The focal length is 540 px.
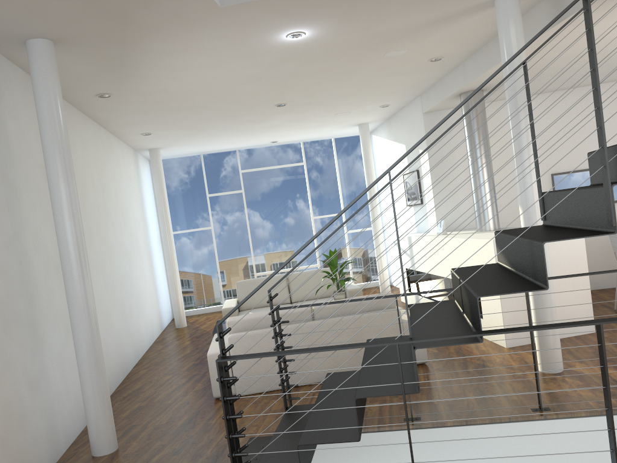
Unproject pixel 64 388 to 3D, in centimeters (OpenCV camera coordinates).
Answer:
(-154, 100, 337)

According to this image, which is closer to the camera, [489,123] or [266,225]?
[489,123]

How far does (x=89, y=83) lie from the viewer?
156 inches

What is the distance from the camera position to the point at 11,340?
9.02 feet

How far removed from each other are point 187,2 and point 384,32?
1482 mm

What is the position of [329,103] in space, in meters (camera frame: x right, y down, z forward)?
(0.23, -1.38, 5.83)

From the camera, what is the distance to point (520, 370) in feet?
11.7

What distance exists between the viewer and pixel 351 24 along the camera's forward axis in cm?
351

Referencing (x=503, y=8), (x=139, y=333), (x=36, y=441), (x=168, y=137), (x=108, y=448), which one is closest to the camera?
(x=36, y=441)

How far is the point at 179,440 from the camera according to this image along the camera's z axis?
10.3 feet

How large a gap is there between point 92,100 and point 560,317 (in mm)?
4126

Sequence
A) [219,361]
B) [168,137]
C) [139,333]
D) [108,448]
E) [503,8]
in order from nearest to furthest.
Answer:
[219,361] < [108,448] < [503,8] < [139,333] < [168,137]

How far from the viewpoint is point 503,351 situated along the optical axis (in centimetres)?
404

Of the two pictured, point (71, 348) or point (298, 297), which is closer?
point (71, 348)

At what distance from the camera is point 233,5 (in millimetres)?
2954

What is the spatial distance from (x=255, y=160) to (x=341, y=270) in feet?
11.6

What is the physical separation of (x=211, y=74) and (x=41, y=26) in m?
1.44

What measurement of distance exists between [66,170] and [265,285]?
12.2 feet

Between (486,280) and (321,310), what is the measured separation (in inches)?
72.3

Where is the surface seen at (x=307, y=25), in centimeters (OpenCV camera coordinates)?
(0, -130, 341)

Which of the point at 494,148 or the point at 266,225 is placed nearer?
the point at 494,148

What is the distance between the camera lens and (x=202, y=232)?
8.21 m

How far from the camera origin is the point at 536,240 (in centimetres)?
199
